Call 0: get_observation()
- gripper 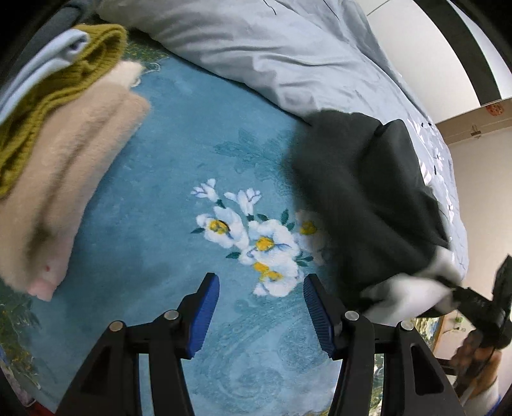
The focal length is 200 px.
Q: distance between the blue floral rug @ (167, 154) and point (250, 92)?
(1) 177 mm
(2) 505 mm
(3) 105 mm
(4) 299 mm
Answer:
(1)
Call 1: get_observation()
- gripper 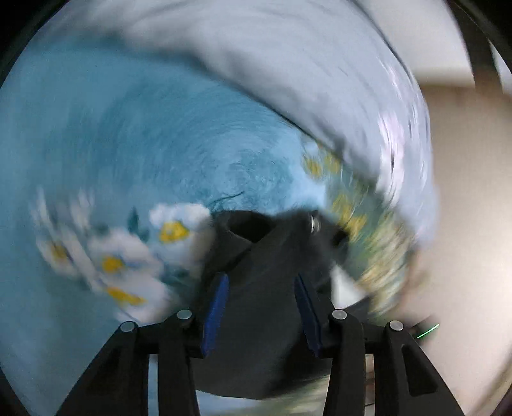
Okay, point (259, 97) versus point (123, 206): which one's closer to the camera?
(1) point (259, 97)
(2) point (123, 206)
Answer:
(2)
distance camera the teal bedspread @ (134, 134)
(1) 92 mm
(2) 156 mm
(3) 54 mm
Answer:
(2)
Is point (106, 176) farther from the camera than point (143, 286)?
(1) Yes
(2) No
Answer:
(2)
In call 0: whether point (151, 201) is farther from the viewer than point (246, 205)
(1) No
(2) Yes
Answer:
(1)
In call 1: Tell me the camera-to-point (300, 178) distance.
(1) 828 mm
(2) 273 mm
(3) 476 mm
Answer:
(2)
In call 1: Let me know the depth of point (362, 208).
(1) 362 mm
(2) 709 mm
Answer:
(1)
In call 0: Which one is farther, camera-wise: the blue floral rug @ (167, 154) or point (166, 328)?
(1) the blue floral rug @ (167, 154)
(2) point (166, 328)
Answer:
(1)
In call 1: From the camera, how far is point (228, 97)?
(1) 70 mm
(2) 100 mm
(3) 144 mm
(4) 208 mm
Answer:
(4)
